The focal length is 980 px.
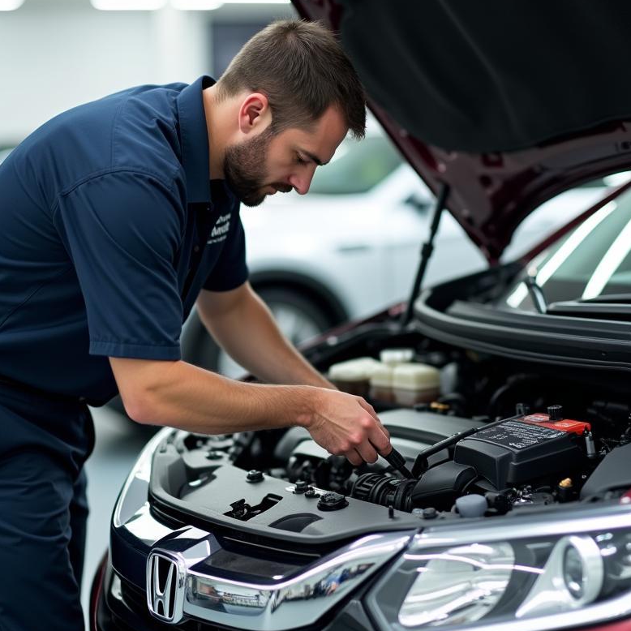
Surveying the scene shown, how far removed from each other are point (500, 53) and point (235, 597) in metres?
1.25

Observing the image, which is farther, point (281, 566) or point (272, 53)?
point (272, 53)

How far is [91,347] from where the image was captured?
1438mm

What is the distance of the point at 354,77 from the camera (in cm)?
165

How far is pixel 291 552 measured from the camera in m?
1.31

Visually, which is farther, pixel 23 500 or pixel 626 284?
pixel 626 284

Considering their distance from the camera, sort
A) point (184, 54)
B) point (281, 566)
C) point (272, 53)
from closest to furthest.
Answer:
point (281, 566) < point (272, 53) < point (184, 54)

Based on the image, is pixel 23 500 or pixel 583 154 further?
pixel 583 154

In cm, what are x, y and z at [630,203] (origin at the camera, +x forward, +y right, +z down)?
(234, 75, -27)

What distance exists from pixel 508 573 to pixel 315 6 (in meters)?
1.41

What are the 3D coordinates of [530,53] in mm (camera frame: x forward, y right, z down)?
(1962, 425, -519)

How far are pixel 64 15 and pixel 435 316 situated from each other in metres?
11.2

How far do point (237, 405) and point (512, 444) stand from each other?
42 cm

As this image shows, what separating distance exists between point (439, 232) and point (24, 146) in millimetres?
3481

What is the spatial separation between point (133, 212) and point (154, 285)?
4.3 inches

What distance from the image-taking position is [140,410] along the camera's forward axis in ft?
4.82

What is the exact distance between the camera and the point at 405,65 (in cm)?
221

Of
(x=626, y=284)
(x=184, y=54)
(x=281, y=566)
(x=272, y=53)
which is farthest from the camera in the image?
(x=184, y=54)

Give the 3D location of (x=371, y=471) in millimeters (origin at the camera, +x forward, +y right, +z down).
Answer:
(1726, 99, 276)

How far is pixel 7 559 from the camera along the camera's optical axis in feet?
5.19

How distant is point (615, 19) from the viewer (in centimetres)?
177

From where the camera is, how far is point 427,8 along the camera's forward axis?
2.05 meters

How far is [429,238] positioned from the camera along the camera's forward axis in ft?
7.95
